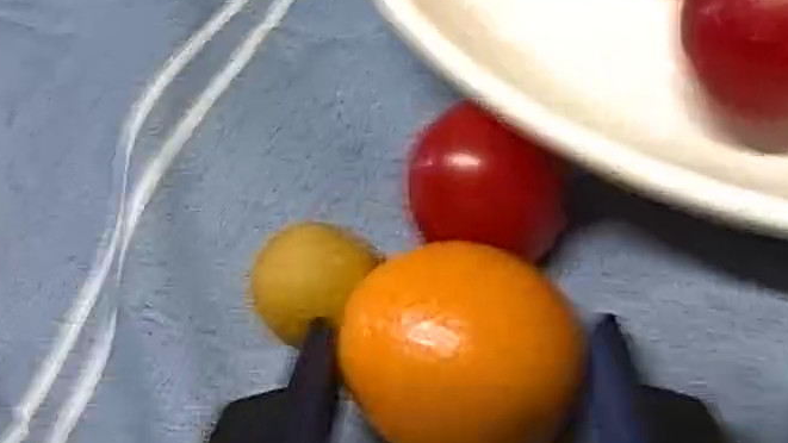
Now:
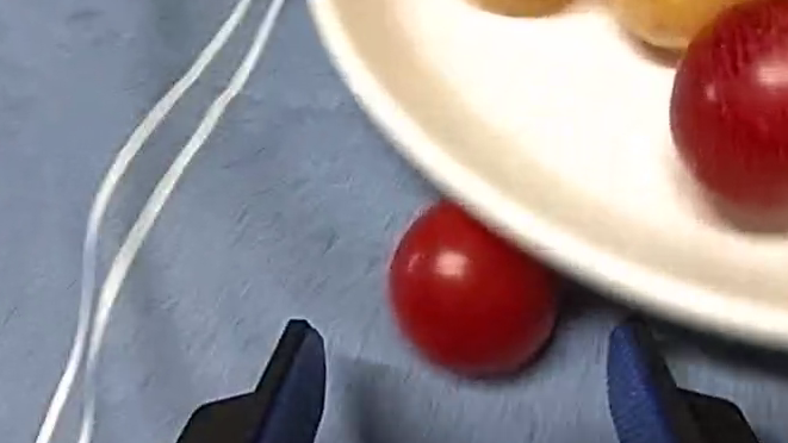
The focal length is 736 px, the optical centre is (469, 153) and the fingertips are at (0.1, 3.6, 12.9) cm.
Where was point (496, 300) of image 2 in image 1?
[511, 192]
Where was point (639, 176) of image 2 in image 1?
[651, 91]
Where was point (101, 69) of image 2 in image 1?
[142, 6]
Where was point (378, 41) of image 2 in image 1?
out of view
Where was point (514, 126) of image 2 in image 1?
[533, 43]
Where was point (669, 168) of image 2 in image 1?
[679, 85]
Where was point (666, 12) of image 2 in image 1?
out of view
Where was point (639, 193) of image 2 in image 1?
[651, 103]
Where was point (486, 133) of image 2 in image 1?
[507, 47]
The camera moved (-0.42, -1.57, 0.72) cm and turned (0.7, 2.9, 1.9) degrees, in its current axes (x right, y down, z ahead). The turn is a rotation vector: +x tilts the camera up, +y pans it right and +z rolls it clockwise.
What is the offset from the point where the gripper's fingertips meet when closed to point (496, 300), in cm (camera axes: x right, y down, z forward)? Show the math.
Match in image 1: (511, 192)
Lens distortion: small
With the camera's turn undone = (511, 192) rotated by (-0.7, -2.9, -1.9) degrees = (475, 200)
Parallax in y = 200 − 300 = -100 px
Pixels from centre = 200 − 153 = 47 px
Depth = (focal length × move down − pixels from centre × move ahead) / parallax = (736 × (-1.57) − 47 × 0.72) / (-100) = (-1155.52 − 33.84) / (-100) = -1189.36 / (-100) = 11.9 cm
Right of the camera = (x − centre x) × depth / focal length = (496 − 469) × 11.9 / 736 = 0.4 cm
Down from the camera = (y − centre y) × depth / focal length = (300 − 153) × 11.9 / 736 = 2.4 cm
From the fingertips = (right, down, depth) − fingertips = (0.4, 2.4, 11.9) − (0.1, 3.6, 12.9) = (0.3, -1.2, -1.0) cm
Between the fingers? maybe
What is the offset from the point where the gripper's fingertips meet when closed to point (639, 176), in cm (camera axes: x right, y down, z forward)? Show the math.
Match in image 1: (651, 91)
Lens distortion: small
With the camera's turn undone = (651, 91) rotated by (-0.7, -2.9, -1.9) degrees = (610, 95)
Parallax in y = 95 − 176 = -81 px
Pixels from centre = 95 − 153 = -58 px
Depth = (focal length × move down − pixels from centre × move ahead) / parallax = (736 × (-1.57) − (-58) × 0.72) / (-81) = (-1155.52 − (-41.76)) / (-81) = -1113.76 / (-81) = 13.8 cm
Right of the camera = (x − centre x) × depth / focal length = (639 − 469) × 13.8 / 736 = 3.2 cm
Down from the camera = (y − centre y) × depth / focal length = (176 − 153) × 13.8 / 736 = 0.4 cm
From the fingertips = (right, down, depth) − fingertips = (3.2, 0.4, 13.8) − (0.1, 3.6, 12.9) = (3.1, -3.2, 0.9) cm
Between the fingers? no
